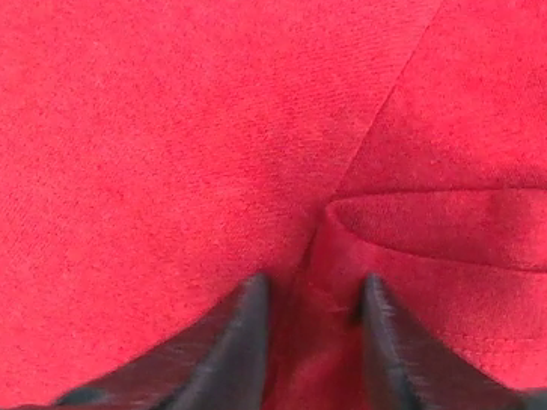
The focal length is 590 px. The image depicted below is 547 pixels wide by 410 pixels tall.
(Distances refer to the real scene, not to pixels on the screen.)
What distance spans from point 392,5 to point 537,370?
0.338 ft

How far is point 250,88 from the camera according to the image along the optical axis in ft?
0.430

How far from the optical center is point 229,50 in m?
0.129

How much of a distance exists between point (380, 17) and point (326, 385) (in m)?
0.089

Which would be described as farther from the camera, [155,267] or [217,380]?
[155,267]

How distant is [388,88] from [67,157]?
0.072 metres

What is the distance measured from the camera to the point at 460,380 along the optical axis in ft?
0.259

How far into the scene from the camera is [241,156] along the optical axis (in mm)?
135

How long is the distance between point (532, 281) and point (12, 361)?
12.9cm

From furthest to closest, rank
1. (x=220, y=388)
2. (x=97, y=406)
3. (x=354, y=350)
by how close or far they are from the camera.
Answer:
(x=354, y=350), (x=220, y=388), (x=97, y=406)

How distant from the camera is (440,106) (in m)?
0.136

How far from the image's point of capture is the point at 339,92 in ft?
0.434

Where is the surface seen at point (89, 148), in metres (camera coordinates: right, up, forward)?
(-0.039, 0.012, 0.132)

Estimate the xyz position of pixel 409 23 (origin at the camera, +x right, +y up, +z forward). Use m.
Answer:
(0.030, 0.040, 0.129)

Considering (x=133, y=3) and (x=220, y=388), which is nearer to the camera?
(x=220, y=388)

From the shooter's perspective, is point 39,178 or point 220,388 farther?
point 39,178

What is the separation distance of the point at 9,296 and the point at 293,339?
0.217ft

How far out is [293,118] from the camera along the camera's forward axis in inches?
5.24

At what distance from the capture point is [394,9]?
128mm

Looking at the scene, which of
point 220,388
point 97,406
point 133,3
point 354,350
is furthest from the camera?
point 354,350

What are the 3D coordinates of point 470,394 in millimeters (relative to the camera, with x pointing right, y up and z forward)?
(25, -24, 73)

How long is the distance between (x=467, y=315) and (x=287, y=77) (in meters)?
0.075

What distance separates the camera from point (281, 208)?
13.8cm
